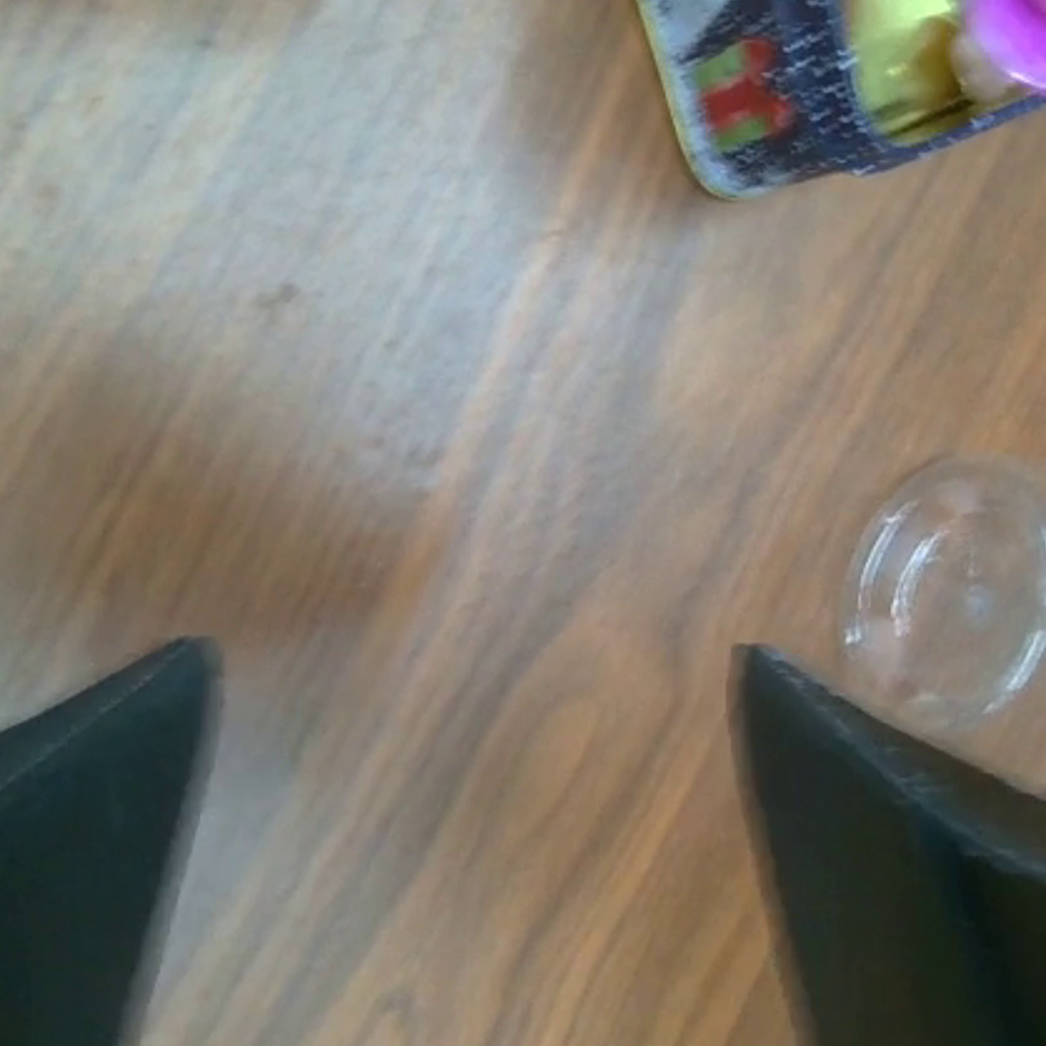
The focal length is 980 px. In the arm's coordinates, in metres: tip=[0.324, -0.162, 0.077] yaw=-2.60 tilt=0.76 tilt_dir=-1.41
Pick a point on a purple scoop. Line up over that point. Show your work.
Purple scoop: at (1042, 48)
Going straight down, the gripper lands at: (379, 570)
Offset right in the image ~ 0.092 m
Offset up in the image ~ 0.096 m
Image right, in the arm's axes = (cos(yaw), sin(yaw)) = (cos(-2.60), sin(-2.60)) = (-0.857, -0.516)
Image up, in the arm's axes = (-sin(yaw), cos(yaw)) = (0.516, -0.857)
Move = offset right * image right + offset up * image up = 0.092 * (-0.857, -0.516) + 0.096 * (0.516, -0.857) = (-0.029, -0.130) m
Goal = tip + move = (0.324, -0.162) + (-0.029, -0.130) = (0.295, -0.292) m
Length of the move = sqrt((-0.029)**2 + (-0.130)**2) = 0.133 m
Already lined up (within 0.02 m)? 0.133 >= 0.02, so no
